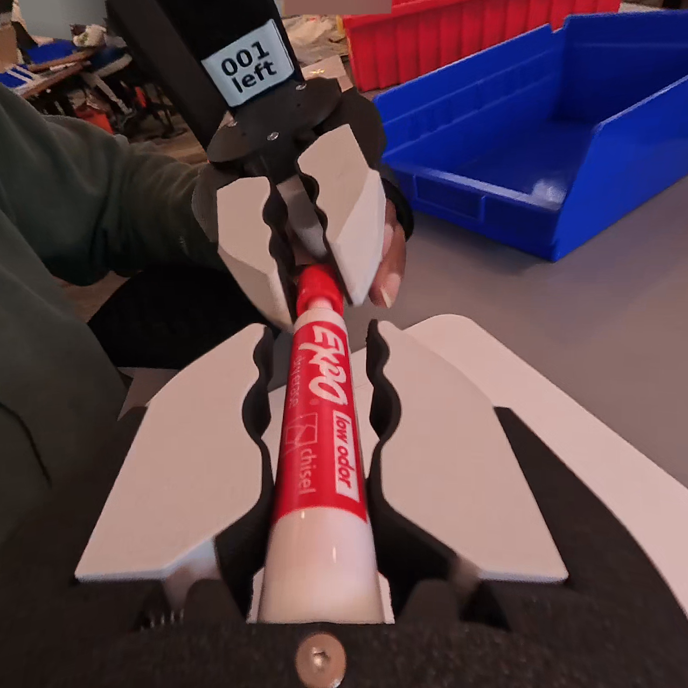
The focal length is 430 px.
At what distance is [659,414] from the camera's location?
0.24m

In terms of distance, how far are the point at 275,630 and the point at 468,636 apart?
23mm

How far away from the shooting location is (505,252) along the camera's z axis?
0.37 metres

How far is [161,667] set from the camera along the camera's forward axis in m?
0.05

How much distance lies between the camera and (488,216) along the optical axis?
358mm

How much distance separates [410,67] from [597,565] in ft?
2.68

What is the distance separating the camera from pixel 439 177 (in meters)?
0.38

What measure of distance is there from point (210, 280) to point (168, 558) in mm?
344

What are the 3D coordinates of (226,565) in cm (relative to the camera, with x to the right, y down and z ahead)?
(-1.9, 3.5, 6.7)

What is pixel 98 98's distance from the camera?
360.1 centimetres

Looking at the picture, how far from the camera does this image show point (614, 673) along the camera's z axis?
53mm

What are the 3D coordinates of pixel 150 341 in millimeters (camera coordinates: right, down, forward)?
(-152, -2, 329)

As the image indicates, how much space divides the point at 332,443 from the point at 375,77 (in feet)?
2.64

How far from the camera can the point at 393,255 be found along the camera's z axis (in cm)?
20.8

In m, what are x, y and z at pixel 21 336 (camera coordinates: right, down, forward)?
(-0.187, -0.004, 0.240)

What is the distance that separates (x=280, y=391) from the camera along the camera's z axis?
0.29m
